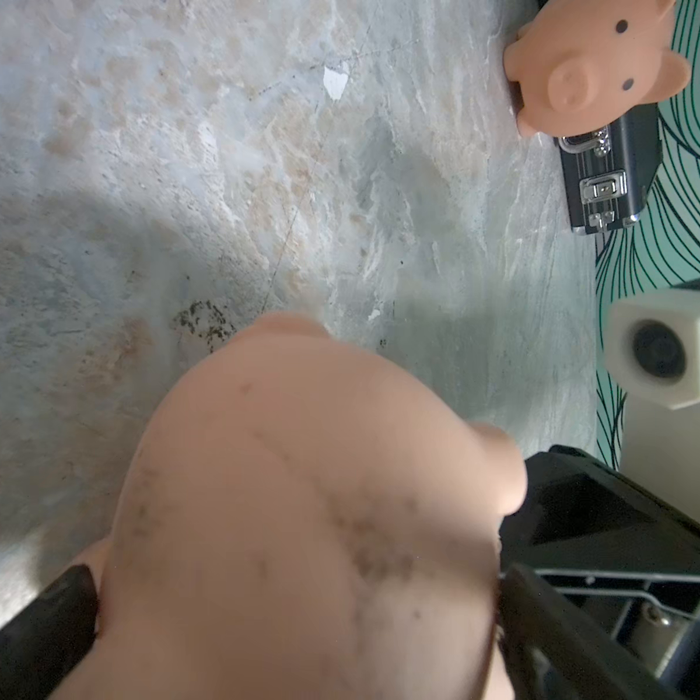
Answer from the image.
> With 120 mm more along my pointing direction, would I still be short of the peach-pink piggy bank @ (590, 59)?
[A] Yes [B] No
[A]
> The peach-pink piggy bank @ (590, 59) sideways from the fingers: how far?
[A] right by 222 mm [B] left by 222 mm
[A]
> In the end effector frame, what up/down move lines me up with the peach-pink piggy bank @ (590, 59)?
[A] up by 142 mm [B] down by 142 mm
[A]
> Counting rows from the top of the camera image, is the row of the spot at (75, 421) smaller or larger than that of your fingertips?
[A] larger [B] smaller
[B]
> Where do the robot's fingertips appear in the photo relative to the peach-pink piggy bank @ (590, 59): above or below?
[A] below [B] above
[A]
